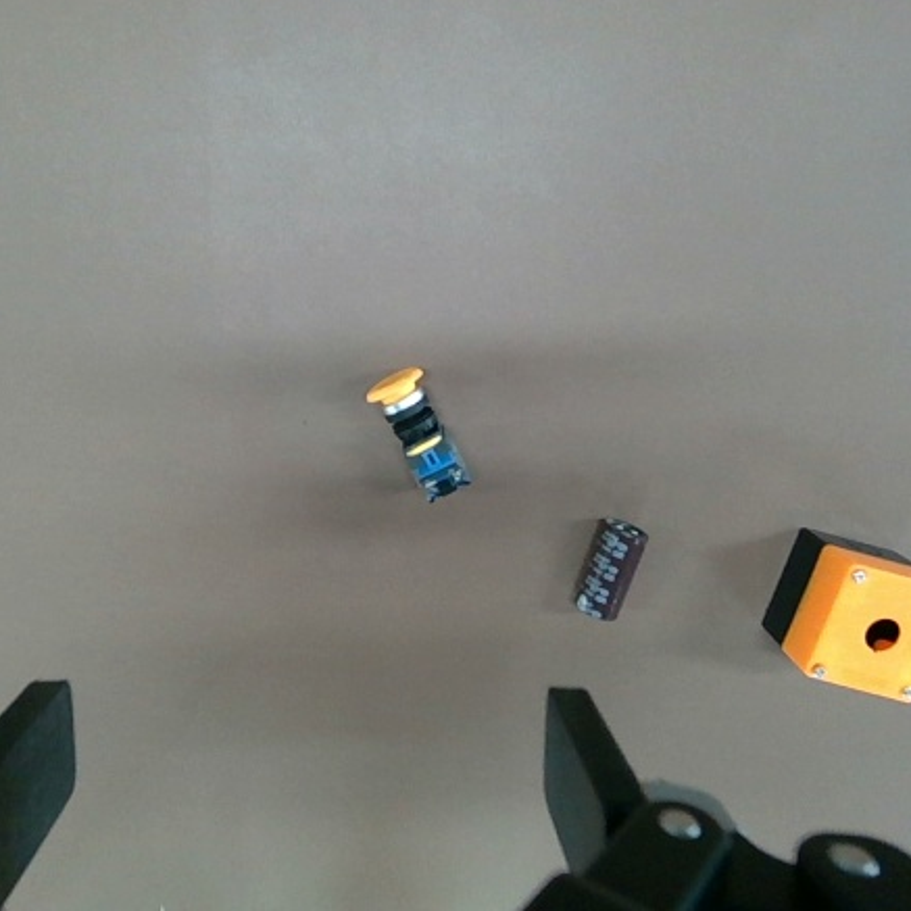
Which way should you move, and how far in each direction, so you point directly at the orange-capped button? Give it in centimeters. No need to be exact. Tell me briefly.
Roughly 4 cm right and 1 cm up.
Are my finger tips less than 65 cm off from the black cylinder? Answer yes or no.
yes
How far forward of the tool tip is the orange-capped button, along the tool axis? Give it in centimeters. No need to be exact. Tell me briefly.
About 34 cm, forward only.
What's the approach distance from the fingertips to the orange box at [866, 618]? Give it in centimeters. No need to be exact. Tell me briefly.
Estimated 30 cm.
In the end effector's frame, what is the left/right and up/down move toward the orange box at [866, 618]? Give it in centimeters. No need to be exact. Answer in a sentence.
It's 31 cm right and 10 cm down in the gripper's frame.
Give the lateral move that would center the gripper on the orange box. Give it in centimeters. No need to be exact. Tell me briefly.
Looks like 31 cm right.
